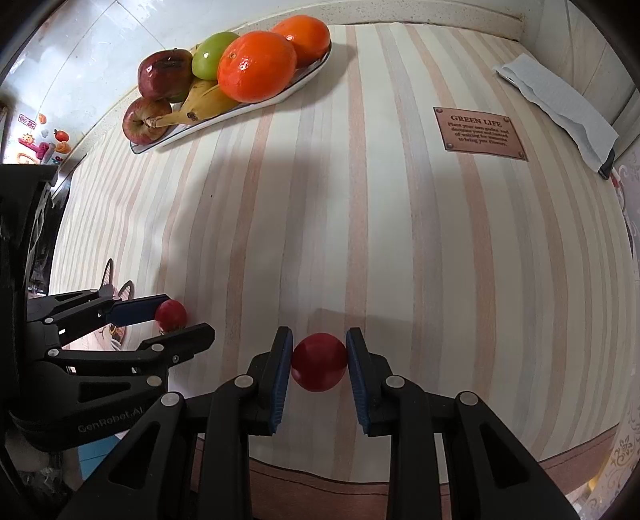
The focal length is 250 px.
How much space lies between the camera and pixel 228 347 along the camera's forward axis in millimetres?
158

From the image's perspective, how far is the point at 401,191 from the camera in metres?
0.148

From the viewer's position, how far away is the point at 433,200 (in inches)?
5.58

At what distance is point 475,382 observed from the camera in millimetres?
114

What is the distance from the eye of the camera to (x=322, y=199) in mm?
161

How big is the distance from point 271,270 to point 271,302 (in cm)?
2.1

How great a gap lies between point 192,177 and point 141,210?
0.083m

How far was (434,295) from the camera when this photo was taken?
0.432ft

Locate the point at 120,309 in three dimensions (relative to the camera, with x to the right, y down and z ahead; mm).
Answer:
(-133, 26, 125)

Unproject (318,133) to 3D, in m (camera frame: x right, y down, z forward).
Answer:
(0.000, -0.108, 0.174)

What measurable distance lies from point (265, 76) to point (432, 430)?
0.204m

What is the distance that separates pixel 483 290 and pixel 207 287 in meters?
0.188

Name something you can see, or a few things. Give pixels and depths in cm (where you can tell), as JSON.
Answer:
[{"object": "folded paper towel", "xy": [556, 107]}, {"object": "stemmed tomato", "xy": [171, 315], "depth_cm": 15.6}]

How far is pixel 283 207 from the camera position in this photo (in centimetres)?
16.7

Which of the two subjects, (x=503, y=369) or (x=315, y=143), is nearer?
(x=503, y=369)

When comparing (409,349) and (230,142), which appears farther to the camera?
(230,142)

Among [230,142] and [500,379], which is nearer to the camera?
[500,379]

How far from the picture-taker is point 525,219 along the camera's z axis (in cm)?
12.2
